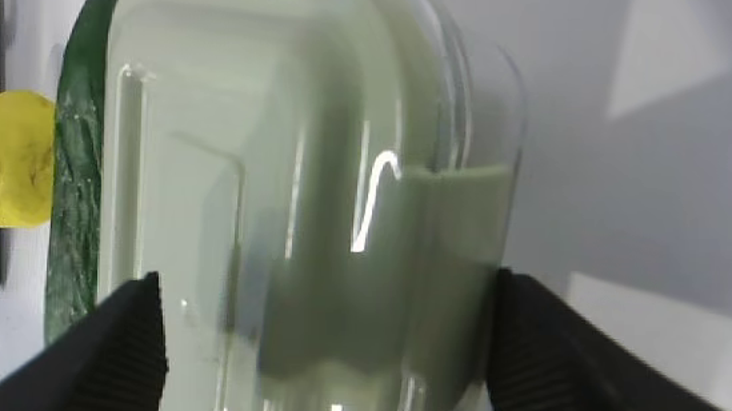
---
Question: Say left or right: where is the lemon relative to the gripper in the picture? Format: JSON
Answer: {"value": "left"}

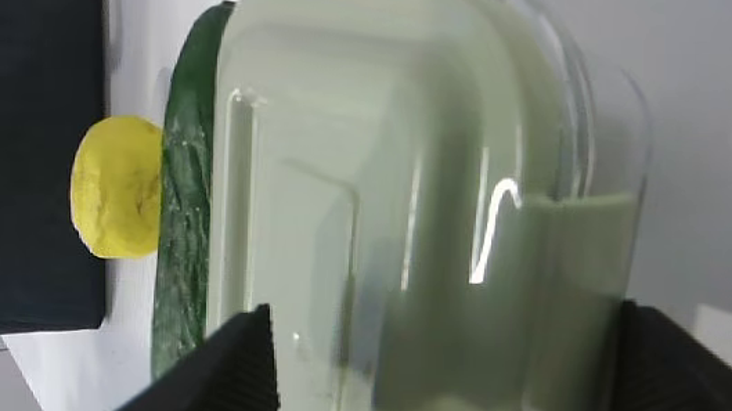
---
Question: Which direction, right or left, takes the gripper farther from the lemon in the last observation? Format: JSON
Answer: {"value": "right"}

